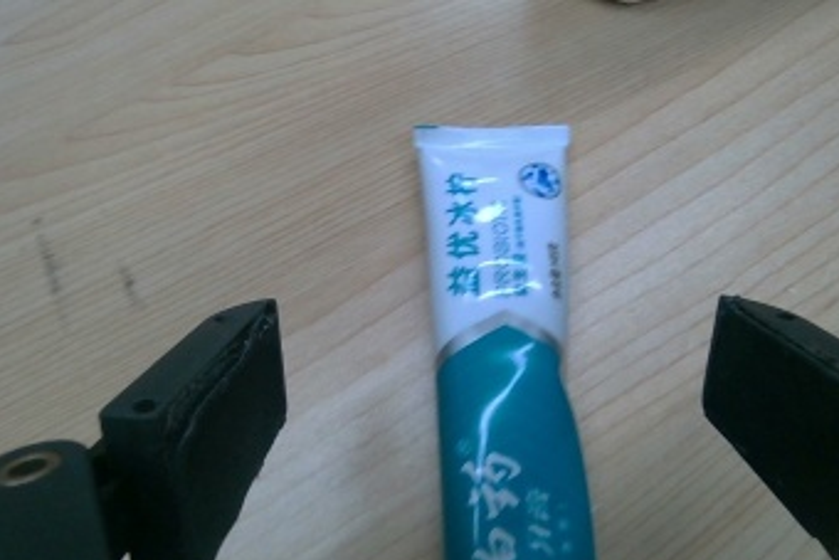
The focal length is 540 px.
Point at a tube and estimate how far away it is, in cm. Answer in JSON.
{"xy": [516, 511], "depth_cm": 11.3}
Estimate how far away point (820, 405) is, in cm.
7.3
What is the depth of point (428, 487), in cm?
13.6
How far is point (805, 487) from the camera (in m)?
0.077
